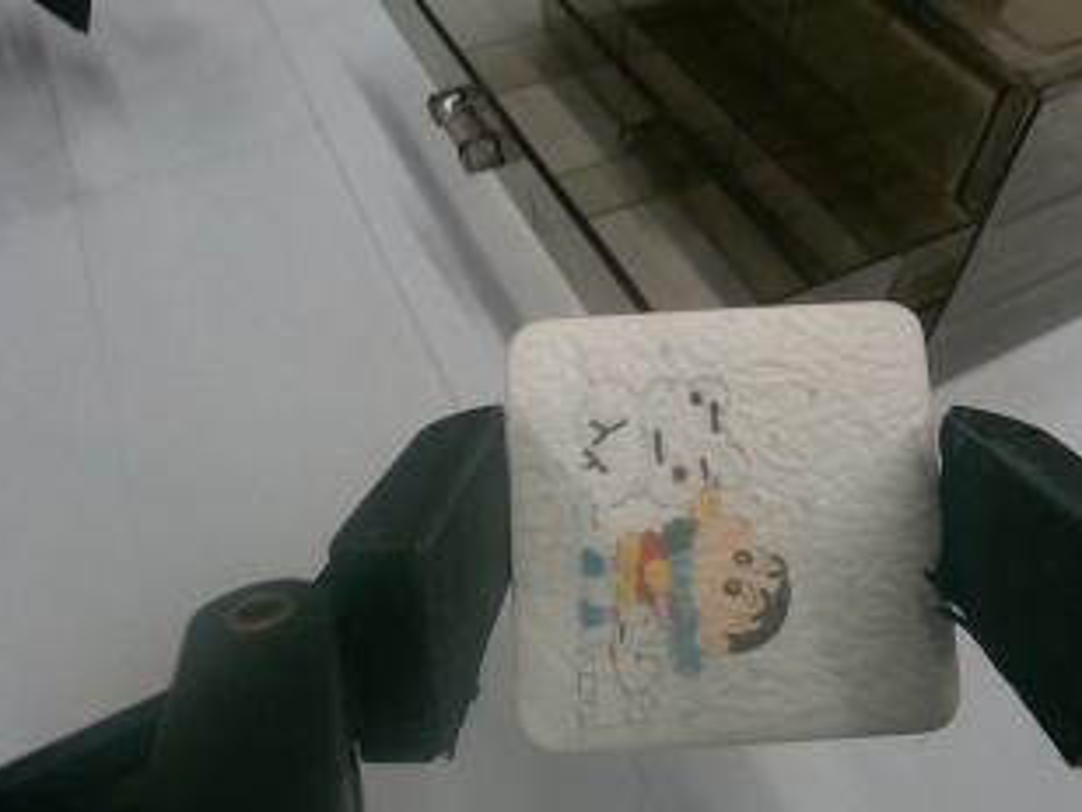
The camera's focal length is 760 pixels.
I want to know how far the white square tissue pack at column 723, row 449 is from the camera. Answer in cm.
8.7
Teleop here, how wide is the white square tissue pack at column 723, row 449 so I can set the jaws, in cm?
4.8
